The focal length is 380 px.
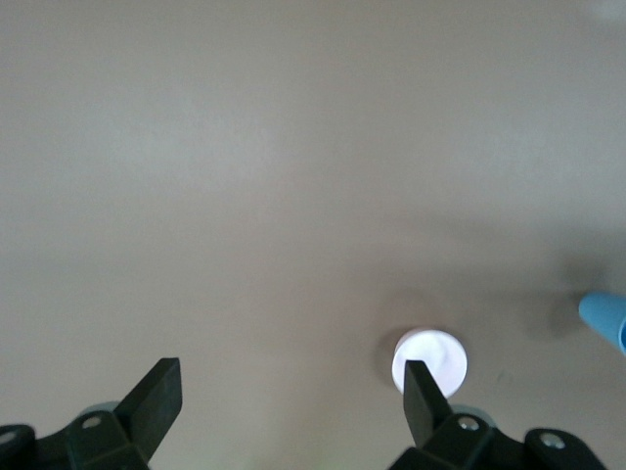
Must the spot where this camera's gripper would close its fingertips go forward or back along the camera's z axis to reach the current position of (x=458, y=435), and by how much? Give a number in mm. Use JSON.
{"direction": "back", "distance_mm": 65}

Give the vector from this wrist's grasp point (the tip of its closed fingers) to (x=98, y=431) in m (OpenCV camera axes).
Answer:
(-0.048, -0.011, -0.063)

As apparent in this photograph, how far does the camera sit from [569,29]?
1.801ft

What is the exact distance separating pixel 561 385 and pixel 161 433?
0.725m

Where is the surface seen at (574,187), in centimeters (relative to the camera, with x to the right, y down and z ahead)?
(40.5, -8.1, 58.8)

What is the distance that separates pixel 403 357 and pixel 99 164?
585mm

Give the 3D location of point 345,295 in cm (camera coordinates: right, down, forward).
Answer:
(4.9, 9.2, 62.8)

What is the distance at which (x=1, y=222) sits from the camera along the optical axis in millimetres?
619

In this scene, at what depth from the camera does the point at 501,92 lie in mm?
566

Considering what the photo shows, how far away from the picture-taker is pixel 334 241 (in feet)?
2.009

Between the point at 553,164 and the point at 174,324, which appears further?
the point at 174,324

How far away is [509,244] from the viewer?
0.606 metres

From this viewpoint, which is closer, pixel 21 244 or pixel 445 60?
pixel 445 60

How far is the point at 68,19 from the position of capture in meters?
0.562

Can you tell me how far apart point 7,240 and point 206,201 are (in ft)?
1.130

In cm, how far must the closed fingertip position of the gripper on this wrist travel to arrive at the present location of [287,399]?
54.4

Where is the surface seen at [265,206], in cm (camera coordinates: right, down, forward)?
(-8.0, -5.3, 60.5)

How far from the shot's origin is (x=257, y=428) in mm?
673

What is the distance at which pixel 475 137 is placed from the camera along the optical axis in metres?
0.579

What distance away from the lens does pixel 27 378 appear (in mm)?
666

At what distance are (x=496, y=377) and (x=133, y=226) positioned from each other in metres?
0.661

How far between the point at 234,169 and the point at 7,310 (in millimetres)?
466

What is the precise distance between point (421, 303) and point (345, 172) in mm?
247

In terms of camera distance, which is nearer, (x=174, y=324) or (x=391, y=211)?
(x=391, y=211)

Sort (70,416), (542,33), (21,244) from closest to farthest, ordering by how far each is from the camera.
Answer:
(542,33), (21,244), (70,416)

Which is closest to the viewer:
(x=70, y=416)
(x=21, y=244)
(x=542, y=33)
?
(x=542, y=33)

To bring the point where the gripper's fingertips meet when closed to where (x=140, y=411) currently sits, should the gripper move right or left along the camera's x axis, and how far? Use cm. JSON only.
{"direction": "left", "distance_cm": 4.4}
